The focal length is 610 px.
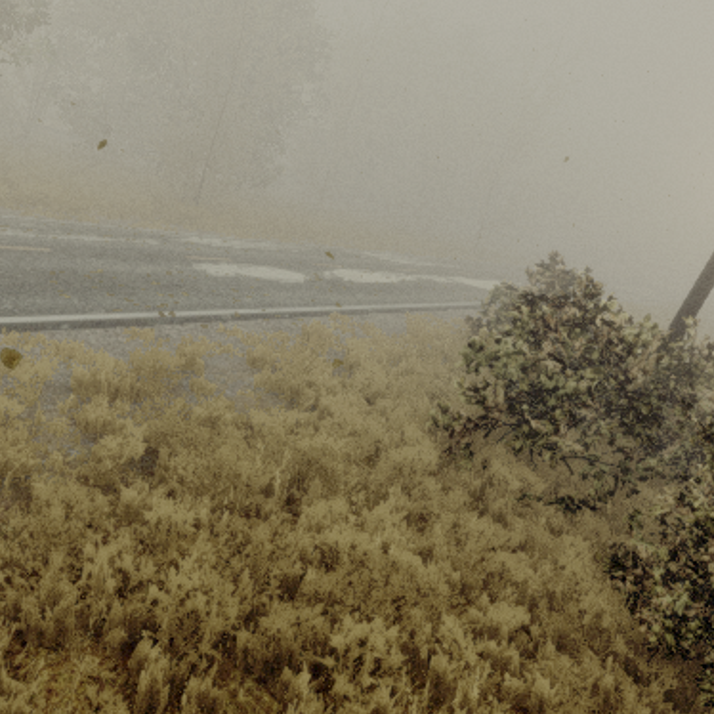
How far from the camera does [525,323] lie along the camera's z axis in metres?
8.36

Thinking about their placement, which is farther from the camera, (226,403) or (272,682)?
(226,403)

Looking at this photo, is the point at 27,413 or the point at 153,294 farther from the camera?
the point at 153,294

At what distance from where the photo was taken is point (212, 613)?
449 cm

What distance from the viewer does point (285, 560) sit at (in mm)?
5506

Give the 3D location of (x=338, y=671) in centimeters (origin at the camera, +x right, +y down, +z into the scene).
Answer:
(-13, 226, 475)

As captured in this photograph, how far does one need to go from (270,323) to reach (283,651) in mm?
8510

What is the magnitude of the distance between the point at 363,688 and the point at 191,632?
51.3 inches

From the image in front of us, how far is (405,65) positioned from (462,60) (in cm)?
660

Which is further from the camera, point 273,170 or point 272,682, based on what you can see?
point 273,170

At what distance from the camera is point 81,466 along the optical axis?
6412 millimetres

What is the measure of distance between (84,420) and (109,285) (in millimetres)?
5364

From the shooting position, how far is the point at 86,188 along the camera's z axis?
21879 mm

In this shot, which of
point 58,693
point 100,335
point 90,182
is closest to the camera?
point 58,693

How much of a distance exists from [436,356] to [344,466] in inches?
194

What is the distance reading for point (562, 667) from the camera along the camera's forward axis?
518 centimetres

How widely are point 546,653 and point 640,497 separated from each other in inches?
156

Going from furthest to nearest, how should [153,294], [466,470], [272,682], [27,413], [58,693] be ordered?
[153,294] → [466,470] → [27,413] → [272,682] → [58,693]

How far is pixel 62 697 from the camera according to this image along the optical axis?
4.22 metres
